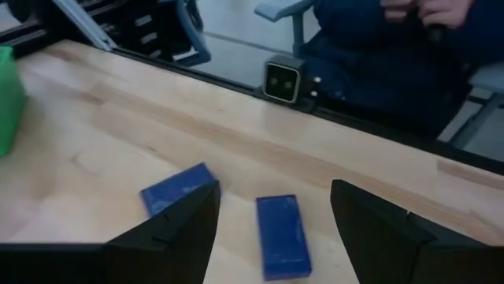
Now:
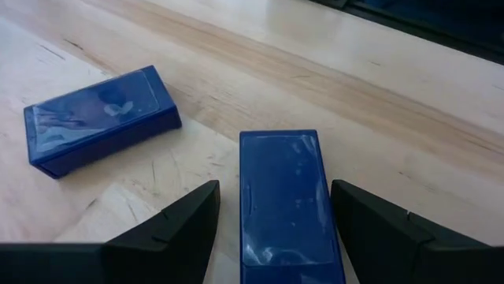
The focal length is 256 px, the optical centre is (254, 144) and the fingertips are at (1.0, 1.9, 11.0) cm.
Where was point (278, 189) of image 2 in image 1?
[277, 226]
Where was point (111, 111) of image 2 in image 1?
[186, 190]
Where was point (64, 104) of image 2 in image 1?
[161, 188]
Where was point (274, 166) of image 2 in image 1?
[274, 215]
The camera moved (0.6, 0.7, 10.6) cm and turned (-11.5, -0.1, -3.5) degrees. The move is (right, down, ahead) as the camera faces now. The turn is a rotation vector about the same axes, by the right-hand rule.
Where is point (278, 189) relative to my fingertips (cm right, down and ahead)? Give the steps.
Match in image 1: (277, 226)
Lens distortion: small, but the point shifts too little to triangulate reliably
Estimated depth ≈ 9.6 cm
Right of the camera = (x - centre x) · depth / focal length = (278 - 254) · 9.6 / 256 = 0.9 cm
Down from the camera = (y - centre y) · depth / focal length = (189 - 144) · 9.6 / 256 = 1.7 cm
From the fingertips = (right, down, depth) - fingertips = (0.9, 1.7, 9.6) - (1.0, 1.9, 11.0) = (-0.1, -0.2, -1.4) cm
Between the fingers? yes
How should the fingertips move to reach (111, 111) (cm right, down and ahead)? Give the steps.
Match in image 1: (186, 190)
Lens distortion: small
With the camera's turn undone = (186, 190) rotated by (11.5, 0.1, 3.5) degrees = (186, 134)
Parallax in x = 186 - 111 = 75 px
Pixels from centre = 186 - 254 = -68 px
Depth = (focal length · move right - pixels from centre · move ahead) / parallax = (256 · 0.6 - (-68) · 10.6) / 75 = (153.6 - (-720.8)) / 75 = 874.4 / 75 = 11.7 cm
Right of the camera = (x - centre x) · depth / focal length = (111 - 254) · 11.7 / 256 = -6.5 cm
Down from the camera = (y - centre y) · depth / focal length = (111 - 144) · 11.7 / 256 = -1.5 cm
From the fingertips = (right, down, depth) - fingertips = (-6.5, -1.5, 11.7) - (1.0, 1.9, 11.0) = (-7.5, -3.4, 0.7) cm
Between the fingers? no
